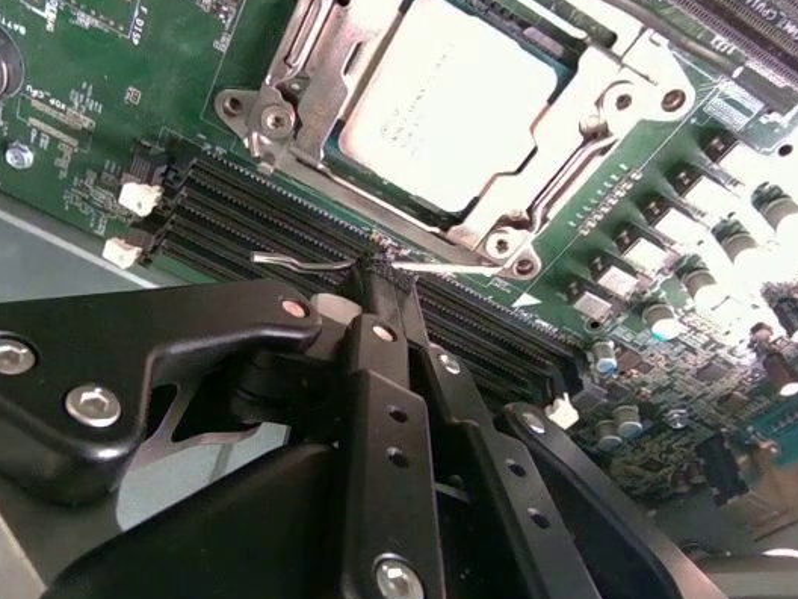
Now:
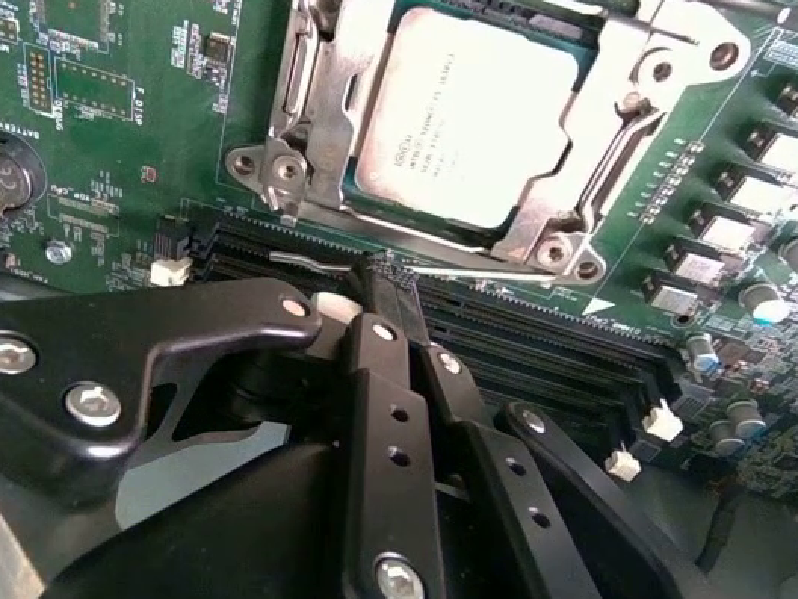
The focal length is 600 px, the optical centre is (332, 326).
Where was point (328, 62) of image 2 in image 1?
[338, 25]
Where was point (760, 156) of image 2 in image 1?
[685, 193]
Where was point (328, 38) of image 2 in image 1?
[342, 3]
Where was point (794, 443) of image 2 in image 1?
[659, 449]
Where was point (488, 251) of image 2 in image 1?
[443, 234]
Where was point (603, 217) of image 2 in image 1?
[548, 221]
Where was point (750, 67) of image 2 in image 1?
[691, 115]
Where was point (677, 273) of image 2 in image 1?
[599, 282]
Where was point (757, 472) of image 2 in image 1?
[626, 470]
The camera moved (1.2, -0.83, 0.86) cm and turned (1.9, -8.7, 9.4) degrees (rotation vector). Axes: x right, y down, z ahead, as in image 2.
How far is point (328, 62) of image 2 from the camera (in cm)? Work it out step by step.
Match in image 1: (338, 25)
Lens distortion: small
Corrected for the turn = (338, 25) rotated by (-1.9, 8.7, -9.4) degrees = (381, 43)
Shift in x = 381 - 328 = 53 px
Pixels from centre = 381 - 332 = 49 px
Depth = (focal length * move right - pixels from centre * move ahead) / shift = (600 * 1.2 - 49 * 0.86) / 53 = (720 - 42.14) / 53 = 677.86 / 53 = 12.8 cm
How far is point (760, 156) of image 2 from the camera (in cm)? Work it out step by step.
Match in image 1: (685, 193)
Lens distortion: small
Corrected for the turn = (685, 193) rotated by (-1.9, 8.7, -9.4) degrees = (787, 132)
Shift in x = 787 - 760 = 27 px
Pixels from centre = 787 - 332 = 455 px
Depth = (focal length * move right - pixels from centre * move ahead) / shift = (600 * 1.2 - 455 * 0.86) / 27 = (720 - 391.3) / 27 = 328.7 / 27 = 12.2 cm
